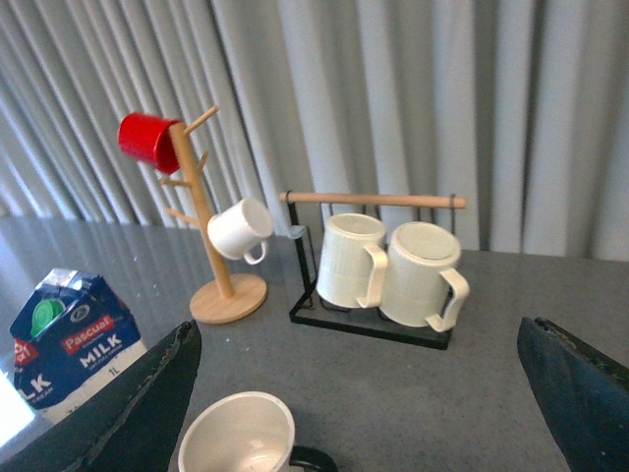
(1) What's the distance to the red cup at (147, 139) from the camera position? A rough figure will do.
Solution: around 52 cm
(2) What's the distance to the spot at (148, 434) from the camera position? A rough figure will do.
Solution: around 8 cm
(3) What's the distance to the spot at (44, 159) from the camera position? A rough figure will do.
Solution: around 101 cm
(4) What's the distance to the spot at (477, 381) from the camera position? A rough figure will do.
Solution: around 43 cm
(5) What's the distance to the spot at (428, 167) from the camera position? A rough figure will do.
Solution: around 65 cm
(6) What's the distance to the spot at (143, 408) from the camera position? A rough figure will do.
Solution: around 7 cm
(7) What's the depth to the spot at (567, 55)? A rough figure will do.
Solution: around 49 cm
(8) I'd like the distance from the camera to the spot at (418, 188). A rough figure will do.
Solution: around 66 cm
